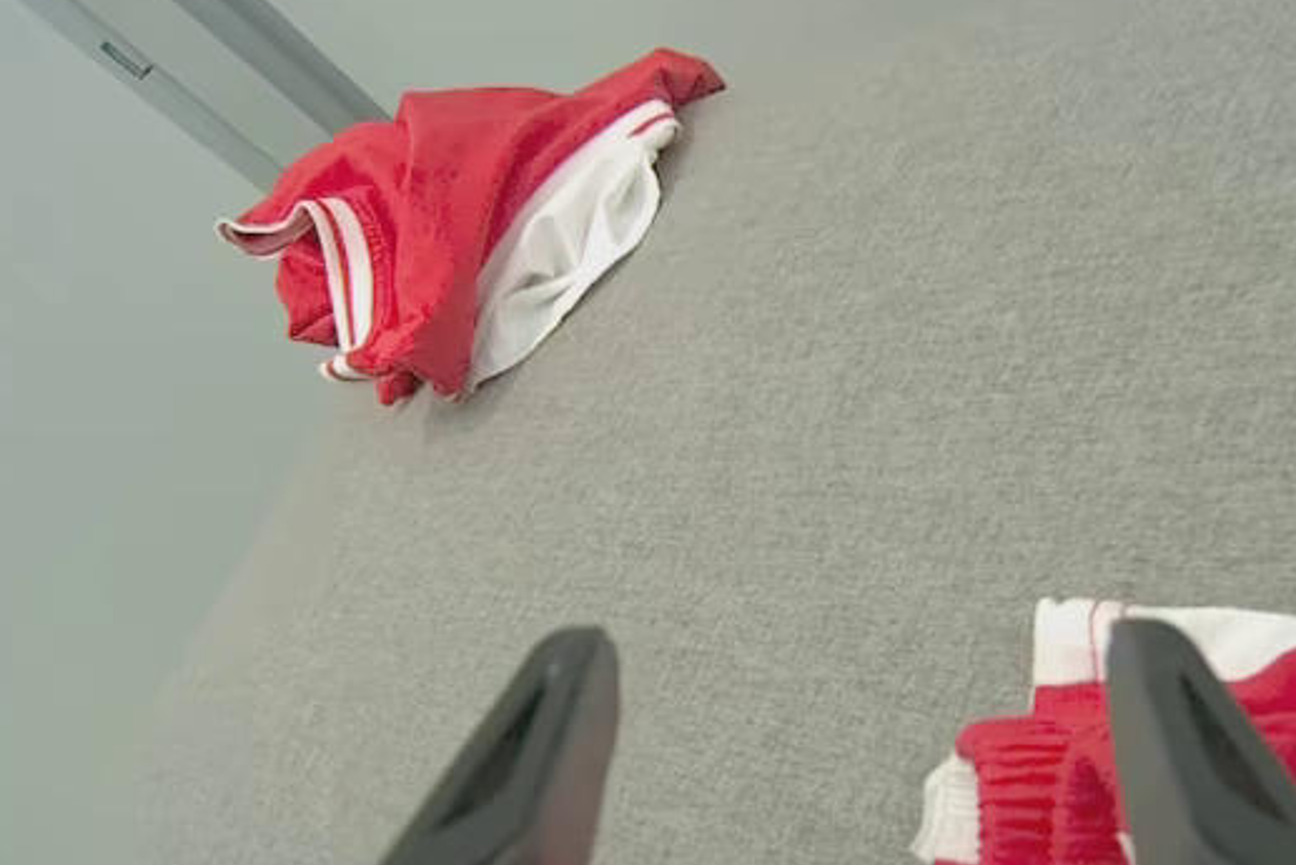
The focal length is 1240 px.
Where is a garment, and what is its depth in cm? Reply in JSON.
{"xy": [442, 221], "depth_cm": 42.1}
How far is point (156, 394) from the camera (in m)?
0.993
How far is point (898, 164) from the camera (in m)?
0.359
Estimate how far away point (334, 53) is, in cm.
105.0
